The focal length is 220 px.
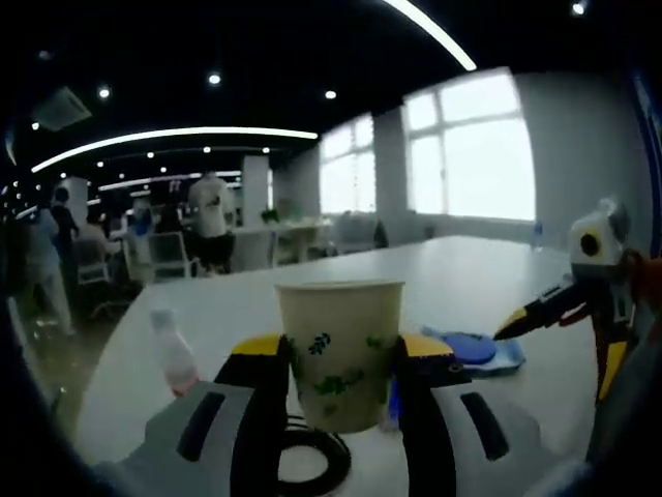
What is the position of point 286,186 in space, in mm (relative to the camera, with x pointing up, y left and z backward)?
(1604, 1536, -6025)

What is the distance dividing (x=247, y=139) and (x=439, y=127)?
4260 millimetres

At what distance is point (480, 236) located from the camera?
207.6cm

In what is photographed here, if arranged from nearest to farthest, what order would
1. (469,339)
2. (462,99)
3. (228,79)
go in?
1. (469,339)
2. (462,99)
3. (228,79)

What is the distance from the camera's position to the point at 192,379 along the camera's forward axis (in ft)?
0.536

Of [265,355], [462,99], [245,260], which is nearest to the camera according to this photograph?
[265,355]

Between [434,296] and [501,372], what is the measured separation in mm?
363

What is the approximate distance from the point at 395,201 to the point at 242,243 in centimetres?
226.9

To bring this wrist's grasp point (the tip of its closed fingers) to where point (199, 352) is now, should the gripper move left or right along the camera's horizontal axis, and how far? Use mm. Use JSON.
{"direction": "left", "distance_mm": 278}

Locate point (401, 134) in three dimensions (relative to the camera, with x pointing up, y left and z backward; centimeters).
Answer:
(153.5, -87.8, -274.4)

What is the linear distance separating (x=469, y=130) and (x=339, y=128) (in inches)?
103.26

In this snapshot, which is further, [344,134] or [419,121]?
[344,134]

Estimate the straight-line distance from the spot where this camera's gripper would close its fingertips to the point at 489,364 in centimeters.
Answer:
32.5

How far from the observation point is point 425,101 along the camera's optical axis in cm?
234.0

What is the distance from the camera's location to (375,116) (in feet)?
10.066

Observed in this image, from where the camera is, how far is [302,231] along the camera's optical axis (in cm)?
351.8

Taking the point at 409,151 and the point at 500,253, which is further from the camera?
the point at 409,151

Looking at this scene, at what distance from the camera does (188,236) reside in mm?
1937

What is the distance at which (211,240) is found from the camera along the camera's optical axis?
211.0 centimetres

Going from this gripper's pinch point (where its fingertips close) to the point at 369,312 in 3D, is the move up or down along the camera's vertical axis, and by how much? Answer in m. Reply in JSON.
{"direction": "up", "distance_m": 0.022}

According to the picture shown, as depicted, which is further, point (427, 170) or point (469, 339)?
point (427, 170)

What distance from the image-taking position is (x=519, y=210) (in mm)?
1650

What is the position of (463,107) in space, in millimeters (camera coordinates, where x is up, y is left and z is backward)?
(1599, -1466, -1916)

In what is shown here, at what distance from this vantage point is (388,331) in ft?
0.299

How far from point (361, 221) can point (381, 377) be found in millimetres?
2718

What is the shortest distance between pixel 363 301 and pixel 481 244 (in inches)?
65.75

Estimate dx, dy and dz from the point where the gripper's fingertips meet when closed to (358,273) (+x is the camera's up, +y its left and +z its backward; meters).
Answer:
(-0.073, -0.078, -0.745)
